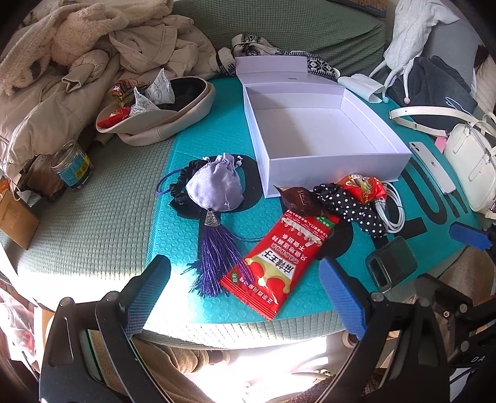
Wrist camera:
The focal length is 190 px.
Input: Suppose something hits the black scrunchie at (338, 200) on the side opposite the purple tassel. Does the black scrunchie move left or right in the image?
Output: Left
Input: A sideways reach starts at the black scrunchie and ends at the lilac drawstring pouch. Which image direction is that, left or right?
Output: Left
